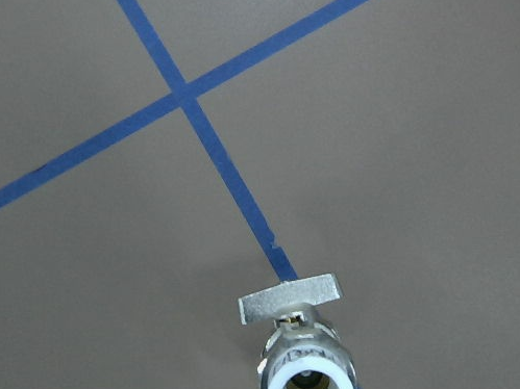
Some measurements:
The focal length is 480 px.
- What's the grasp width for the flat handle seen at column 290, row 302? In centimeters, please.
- I'd say 1.3 cm.
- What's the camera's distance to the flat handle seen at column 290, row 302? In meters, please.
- It's roughly 0.229 m from the lens.
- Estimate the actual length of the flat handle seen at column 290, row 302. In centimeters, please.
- I make the flat handle seen at column 290, row 302 about 4.9 cm.
